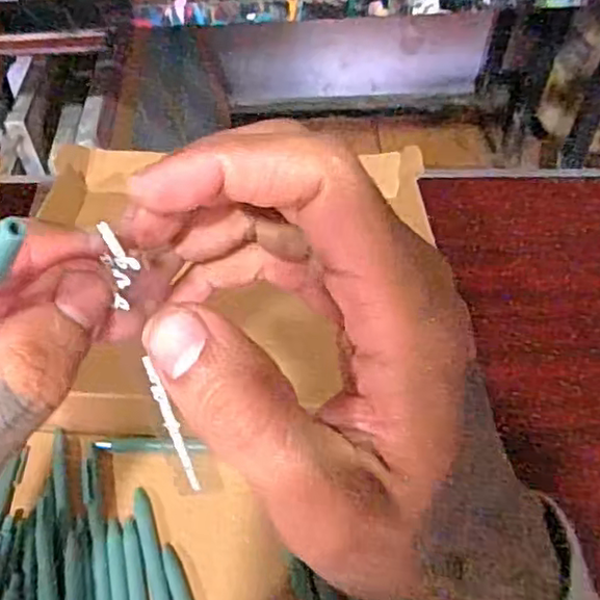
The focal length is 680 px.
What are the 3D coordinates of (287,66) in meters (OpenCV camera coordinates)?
(-0.031, -0.514, 1.438)

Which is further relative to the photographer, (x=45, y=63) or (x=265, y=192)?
(x=45, y=63)

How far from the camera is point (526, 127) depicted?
1.370 meters

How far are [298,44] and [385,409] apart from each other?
137.7 centimetres

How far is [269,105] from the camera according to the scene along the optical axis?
58.44 inches

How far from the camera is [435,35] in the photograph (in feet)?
4.604

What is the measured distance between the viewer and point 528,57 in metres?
1.354

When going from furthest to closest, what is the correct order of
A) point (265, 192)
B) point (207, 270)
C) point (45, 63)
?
point (45, 63)
point (207, 270)
point (265, 192)

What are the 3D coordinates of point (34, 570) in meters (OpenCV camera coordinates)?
(-0.162, 0.161, 0.408)

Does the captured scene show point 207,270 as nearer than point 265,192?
No

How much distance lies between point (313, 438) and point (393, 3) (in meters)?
0.677

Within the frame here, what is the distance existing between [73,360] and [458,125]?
142.8cm

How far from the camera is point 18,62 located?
75.7 centimetres

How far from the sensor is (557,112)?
1.280 meters

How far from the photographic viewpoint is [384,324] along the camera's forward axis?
0.161m

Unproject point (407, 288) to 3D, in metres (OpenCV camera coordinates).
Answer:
(0.023, -0.004, 0.160)

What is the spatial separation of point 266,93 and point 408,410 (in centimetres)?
140.1

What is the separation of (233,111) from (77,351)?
4.622 ft

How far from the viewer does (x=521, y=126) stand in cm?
138.1

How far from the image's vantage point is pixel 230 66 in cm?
142.6

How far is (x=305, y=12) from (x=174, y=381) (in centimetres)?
67.0

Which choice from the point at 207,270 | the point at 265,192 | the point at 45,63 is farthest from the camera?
the point at 45,63
